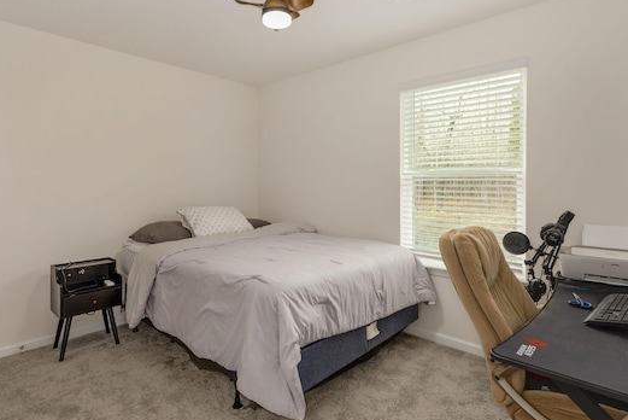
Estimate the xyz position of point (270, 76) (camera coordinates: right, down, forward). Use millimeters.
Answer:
(-500, -1523, 3951)

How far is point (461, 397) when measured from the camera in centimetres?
220

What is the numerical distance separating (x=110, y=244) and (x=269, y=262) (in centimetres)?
180

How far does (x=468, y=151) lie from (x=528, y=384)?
1.78 m

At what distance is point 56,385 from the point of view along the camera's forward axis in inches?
89.2

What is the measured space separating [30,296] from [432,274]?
127 inches

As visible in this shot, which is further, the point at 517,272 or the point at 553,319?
the point at 517,272

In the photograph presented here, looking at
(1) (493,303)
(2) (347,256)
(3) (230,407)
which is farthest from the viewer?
(2) (347,256)

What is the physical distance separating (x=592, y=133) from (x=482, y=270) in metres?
1.55

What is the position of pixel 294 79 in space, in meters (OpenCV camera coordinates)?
(-0.22, -1.49, 3.94)

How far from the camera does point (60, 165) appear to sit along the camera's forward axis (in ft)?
9.41

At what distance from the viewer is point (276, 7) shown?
1.96 meters

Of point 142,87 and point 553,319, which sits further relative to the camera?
point 142,87

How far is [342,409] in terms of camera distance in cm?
205

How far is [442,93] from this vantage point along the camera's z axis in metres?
2.92

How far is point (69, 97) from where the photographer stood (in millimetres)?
2880

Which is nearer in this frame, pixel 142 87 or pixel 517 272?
pixel 517 272

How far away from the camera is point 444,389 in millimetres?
2290

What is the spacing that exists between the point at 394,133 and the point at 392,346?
70.5 inches

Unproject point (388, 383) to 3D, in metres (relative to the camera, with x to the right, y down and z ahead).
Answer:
(0.47, 1.10, 2.34)

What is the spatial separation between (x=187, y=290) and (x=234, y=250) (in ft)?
1.71

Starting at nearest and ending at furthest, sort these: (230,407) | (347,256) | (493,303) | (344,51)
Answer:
(493,303) → (230,407) → (347,256) → (344,51)

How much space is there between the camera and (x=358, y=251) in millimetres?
2722
